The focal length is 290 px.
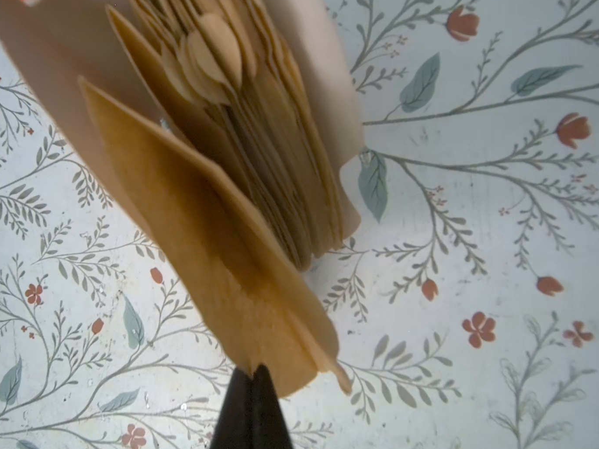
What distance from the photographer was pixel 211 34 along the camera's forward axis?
6.7 cm

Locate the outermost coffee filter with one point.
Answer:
(211, 239)

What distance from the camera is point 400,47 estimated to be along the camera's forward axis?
0.544 ft

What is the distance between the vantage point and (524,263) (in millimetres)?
173

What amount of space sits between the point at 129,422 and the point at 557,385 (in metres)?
0.239

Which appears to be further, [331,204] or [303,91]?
[331,204]

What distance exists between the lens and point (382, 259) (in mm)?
171

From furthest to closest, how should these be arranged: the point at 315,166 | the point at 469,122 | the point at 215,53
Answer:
the point at 469,122 → the point at 315,166 → the point at 215,53

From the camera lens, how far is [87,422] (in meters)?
0.172

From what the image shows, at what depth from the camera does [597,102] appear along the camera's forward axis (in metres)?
0.170

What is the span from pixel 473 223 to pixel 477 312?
4.4cm

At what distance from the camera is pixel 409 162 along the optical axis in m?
0.169

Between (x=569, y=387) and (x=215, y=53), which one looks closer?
(x=215, y=53)

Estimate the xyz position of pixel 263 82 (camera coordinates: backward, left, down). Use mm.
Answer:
(-77, 10, -36)

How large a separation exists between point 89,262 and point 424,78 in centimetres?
21.9

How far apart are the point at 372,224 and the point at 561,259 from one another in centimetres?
9.4

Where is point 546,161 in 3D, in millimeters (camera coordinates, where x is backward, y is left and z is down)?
(-171, -123, -31)

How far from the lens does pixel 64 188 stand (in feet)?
0.538
